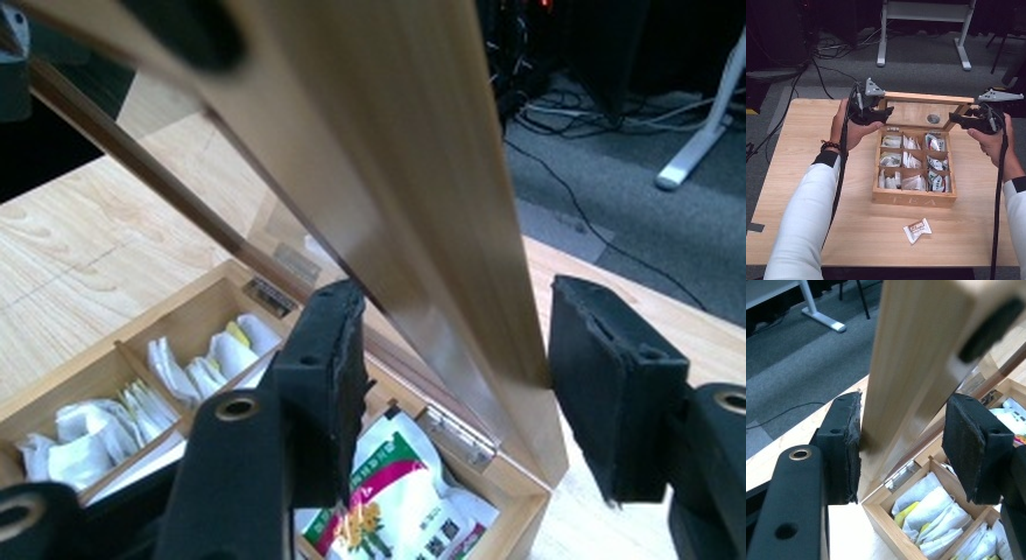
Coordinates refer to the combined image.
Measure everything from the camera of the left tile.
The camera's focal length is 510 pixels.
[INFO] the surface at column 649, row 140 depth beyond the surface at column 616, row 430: 159.5 cm
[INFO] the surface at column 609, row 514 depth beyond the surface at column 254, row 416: 19.5 cm
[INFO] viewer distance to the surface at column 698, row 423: 6.1 cm
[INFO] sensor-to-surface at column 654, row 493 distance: 7.3 cm
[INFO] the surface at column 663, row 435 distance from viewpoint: 6.9 cm
